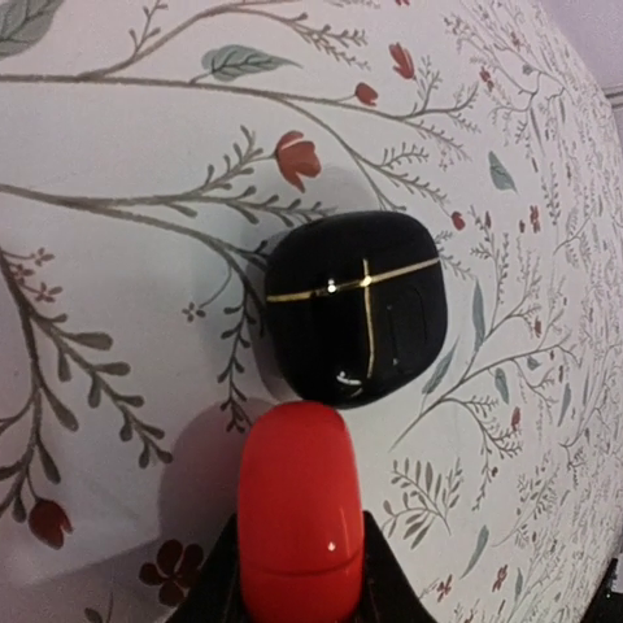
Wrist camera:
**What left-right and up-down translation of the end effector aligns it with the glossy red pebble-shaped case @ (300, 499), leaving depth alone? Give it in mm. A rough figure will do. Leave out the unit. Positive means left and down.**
(0, -35)

